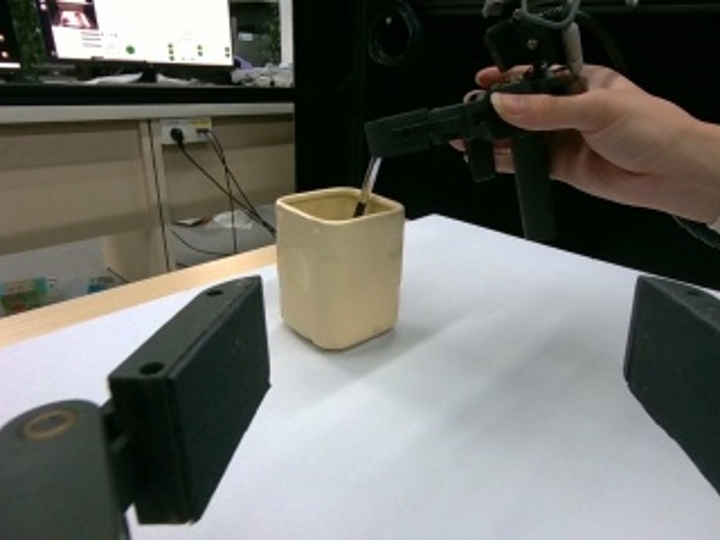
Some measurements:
1. To get the cup at <338, 248> over to the monitor at <136, 32>, would it have to go right or left in the image?
Left
2. Compared to the cup at <338, 248>, is the monitor at <136, 32> down or up on screen?
Up
3. The cup at <338, 248> is the goal; which way does the monitor at <136, 32> move relative to the camera: farther or closer?
Closer
4. Does the cup at <338, 248> measure over 0.05 m across? Yes or no?
Yes
